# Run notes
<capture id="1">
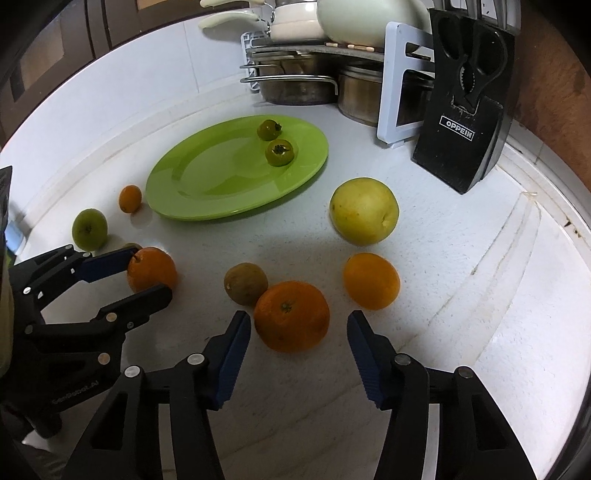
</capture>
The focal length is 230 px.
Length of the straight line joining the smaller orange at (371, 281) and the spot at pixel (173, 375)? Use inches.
4.4
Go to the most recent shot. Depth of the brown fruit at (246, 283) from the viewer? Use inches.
5.4
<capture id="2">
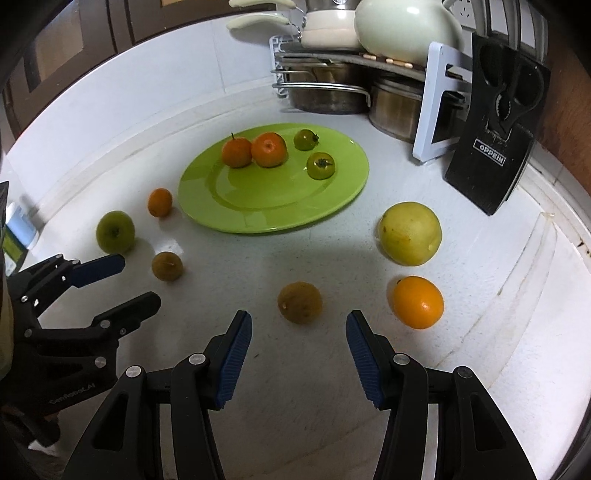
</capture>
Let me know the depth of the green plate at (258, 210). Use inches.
8.2
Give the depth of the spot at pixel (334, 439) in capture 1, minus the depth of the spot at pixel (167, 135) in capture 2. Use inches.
-11.9
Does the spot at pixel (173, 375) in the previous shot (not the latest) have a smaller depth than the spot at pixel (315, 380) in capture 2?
Yes.
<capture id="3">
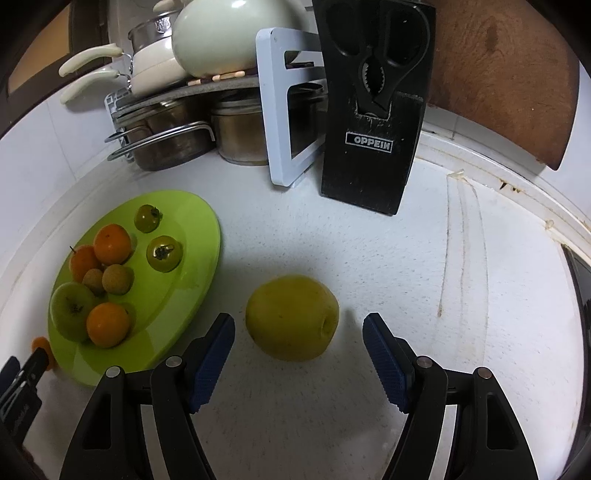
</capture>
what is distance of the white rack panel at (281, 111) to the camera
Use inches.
6.5
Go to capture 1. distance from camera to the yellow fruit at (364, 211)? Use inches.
5.6
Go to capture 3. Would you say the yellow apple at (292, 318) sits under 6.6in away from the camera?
Yes.
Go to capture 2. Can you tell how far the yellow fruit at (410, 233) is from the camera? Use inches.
5.6
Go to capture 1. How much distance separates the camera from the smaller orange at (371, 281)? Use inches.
5.0
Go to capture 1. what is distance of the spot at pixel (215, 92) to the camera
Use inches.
16.1
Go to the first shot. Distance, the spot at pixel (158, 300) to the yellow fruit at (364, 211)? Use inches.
5.8
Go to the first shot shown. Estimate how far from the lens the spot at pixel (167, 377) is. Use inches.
2.5
